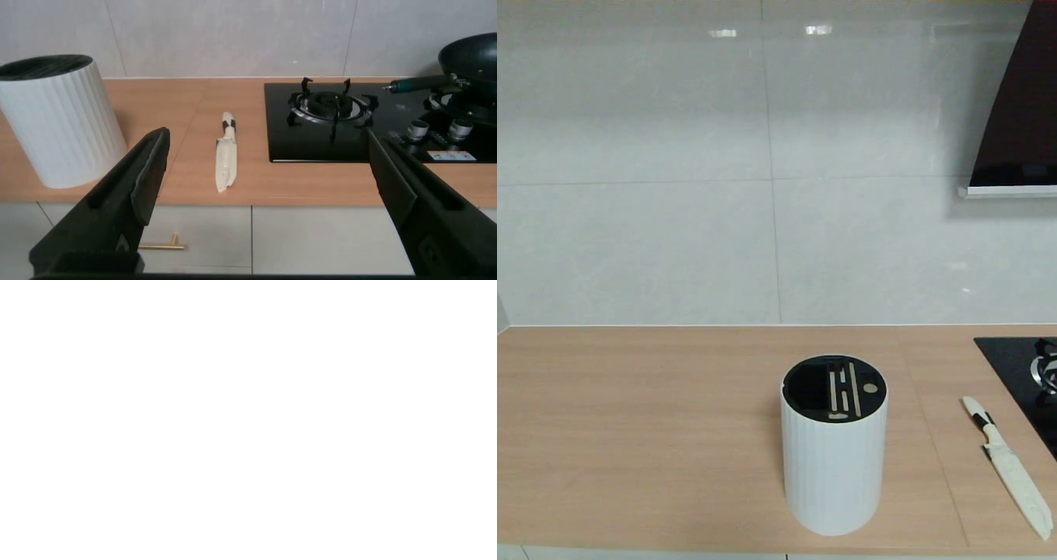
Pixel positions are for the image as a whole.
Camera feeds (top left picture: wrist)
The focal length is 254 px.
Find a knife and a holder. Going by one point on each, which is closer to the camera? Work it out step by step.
Knife: at (225, 155), depth ~ 51.4 cm
Holder: at (58, 120), depth ~ 38.9 cm
Comparison: 38.9 < 51.4
Closer to the camera: holder
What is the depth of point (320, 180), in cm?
47.4
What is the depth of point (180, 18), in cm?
82.6
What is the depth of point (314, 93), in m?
0.728
